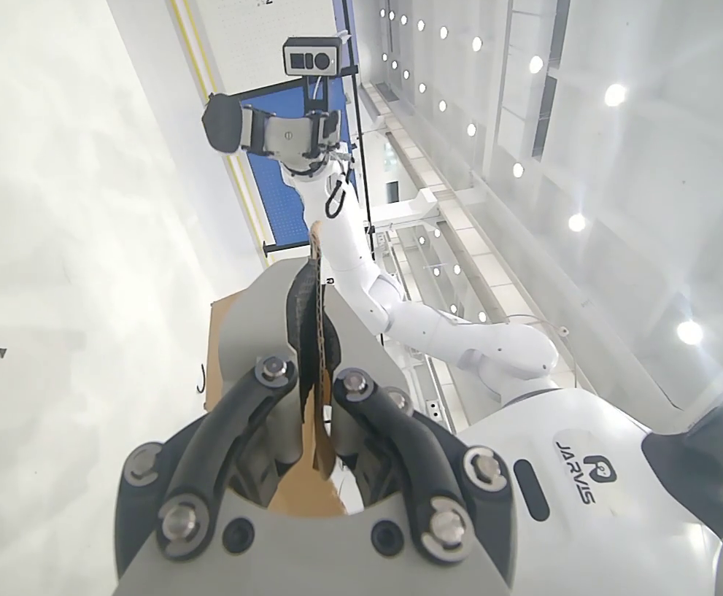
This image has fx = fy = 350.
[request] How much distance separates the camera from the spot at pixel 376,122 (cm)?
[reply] Looks like 715.7 cm.
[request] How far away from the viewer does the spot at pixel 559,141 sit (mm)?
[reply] 4520 mm.
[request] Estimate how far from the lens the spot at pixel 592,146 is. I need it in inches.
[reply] Its depth is about 161.7 in.
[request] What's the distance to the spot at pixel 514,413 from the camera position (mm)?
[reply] Estimated at 521 mm.
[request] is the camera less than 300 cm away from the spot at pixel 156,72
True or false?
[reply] true
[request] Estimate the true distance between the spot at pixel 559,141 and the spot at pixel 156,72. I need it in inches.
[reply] Best guess: 180.2 in.
